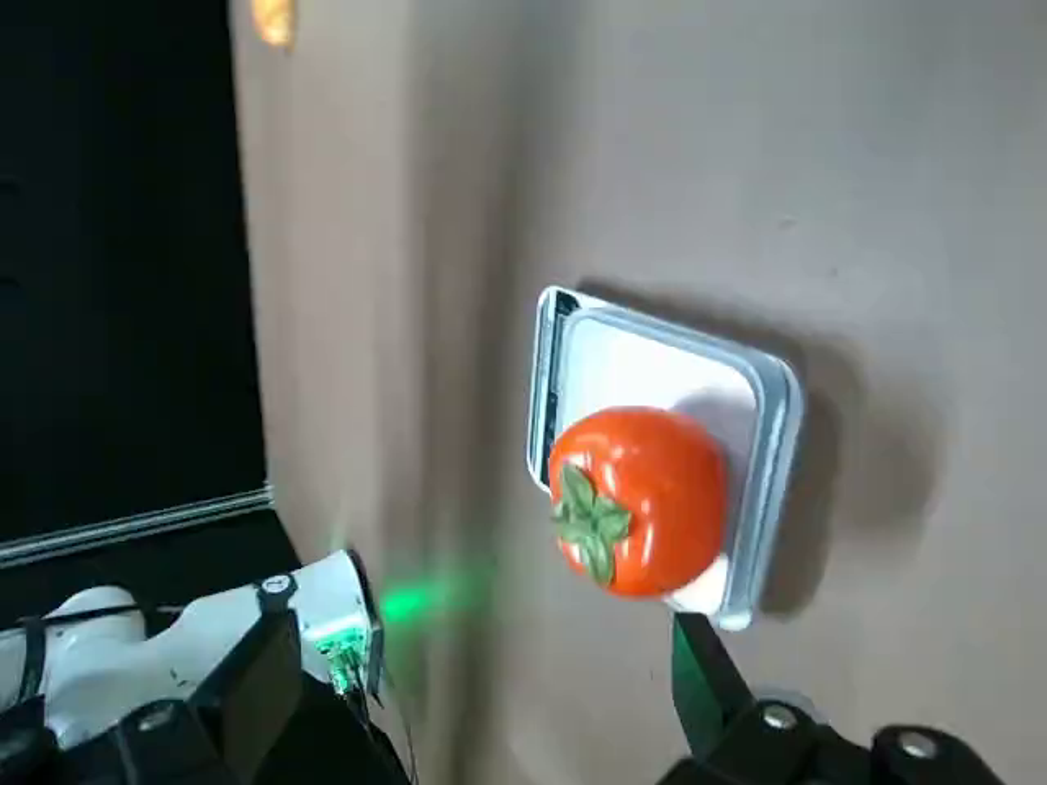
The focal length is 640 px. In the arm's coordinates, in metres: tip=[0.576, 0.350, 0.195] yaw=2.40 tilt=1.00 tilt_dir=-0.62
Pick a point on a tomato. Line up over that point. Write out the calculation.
Tomato: at (638, 475)
Where the gripper would land: (906, 467)
Gap right in the image ≈ -0.059 m
Gap up in the image ≈ -0.001 m
Image right, in the arm's axes = (cos(yaw), sin(yaw)) = (cos(2.40), sin(2.40)) = (-0.737, 0.675)
Image up, in the arm's axes = (-sin(yaw), cos(yaw)) = (-0.675, -0.737)
Move = gap right * image right + gap up * image up = -0.059 * (-0.737, 0.675) + (-0.001) * (-0.675, -0.737) = (0.044, -0.039) m
Goal = tip + move = (0.576, 0.350) + (0.044, -0.039) = (0.620, 0.311) m
Length of the move = sqrt(0.044^2 + (-0.039)^2) = 0.059 m
Lined up before moving (within 0.02 m)? 0.059 >= 0.02, so no
